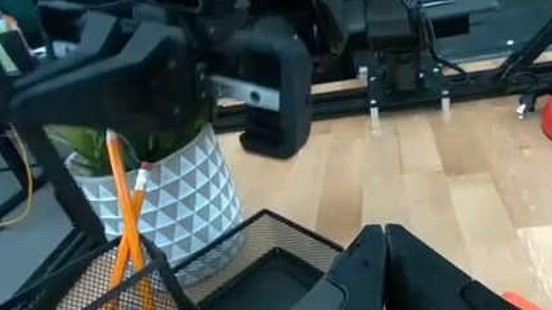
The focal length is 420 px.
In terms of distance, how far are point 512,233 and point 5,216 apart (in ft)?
9.470

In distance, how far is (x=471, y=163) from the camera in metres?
0.461

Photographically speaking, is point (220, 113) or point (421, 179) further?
point (220, 113)

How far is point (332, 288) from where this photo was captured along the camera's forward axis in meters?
0.070

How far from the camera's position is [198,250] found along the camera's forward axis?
0.352 m

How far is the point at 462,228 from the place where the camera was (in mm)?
371

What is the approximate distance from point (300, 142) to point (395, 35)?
0.408m

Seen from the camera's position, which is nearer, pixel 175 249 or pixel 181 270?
pixel 181 270

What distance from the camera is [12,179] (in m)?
3.107

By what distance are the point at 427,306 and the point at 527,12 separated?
381.6 cm

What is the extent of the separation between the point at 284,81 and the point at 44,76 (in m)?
0.109

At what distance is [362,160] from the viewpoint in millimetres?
529

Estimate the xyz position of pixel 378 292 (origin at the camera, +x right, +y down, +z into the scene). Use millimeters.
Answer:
(17, 23, 68)

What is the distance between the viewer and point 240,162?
0.608m

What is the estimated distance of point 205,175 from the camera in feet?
1.238

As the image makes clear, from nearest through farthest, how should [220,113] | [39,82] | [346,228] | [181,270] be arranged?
[39,82] → [181,270] → [346,228] → [220,113]

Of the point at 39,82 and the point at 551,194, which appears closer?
the point at 39,82

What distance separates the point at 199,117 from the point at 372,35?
1.337 feet

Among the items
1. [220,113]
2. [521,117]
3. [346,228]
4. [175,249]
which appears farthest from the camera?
[220,113]

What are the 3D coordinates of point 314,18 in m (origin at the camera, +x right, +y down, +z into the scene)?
(0.032, -0.108, 0.340)

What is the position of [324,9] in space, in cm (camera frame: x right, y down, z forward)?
(4.0, -11.6, 33.9)

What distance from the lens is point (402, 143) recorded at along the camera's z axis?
54.2 cm

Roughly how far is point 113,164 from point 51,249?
7.131ft
